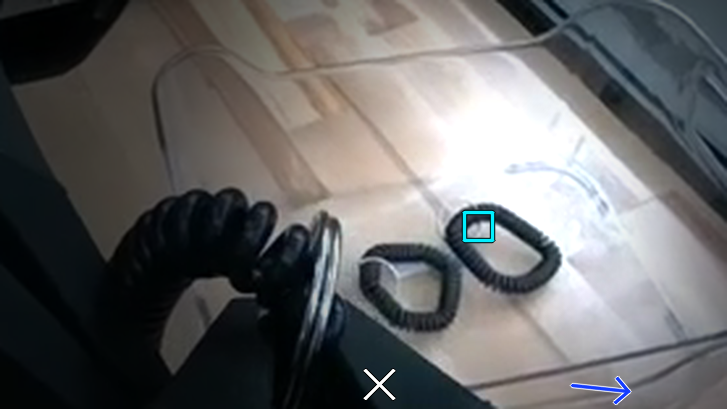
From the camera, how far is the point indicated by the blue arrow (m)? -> 0.417 metres
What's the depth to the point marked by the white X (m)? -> 0.081 metres
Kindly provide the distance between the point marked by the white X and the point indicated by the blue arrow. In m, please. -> 0.362 metres
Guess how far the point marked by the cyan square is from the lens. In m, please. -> 0.461 metres
